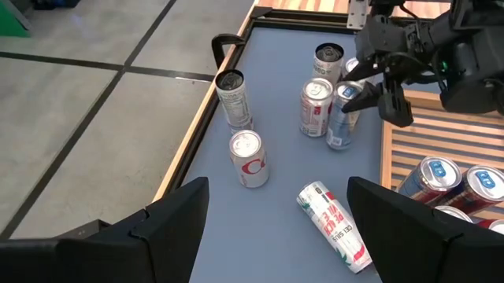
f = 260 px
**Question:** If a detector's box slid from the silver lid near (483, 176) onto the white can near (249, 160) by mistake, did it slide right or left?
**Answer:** left

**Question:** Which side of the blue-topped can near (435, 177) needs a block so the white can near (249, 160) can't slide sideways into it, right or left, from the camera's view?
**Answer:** left

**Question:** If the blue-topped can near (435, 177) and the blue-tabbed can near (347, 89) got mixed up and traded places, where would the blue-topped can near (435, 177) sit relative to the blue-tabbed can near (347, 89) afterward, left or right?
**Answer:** left

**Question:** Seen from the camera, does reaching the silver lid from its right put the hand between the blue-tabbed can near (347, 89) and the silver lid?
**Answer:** no

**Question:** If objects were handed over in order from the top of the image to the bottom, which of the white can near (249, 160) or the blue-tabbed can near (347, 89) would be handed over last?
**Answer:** the white can

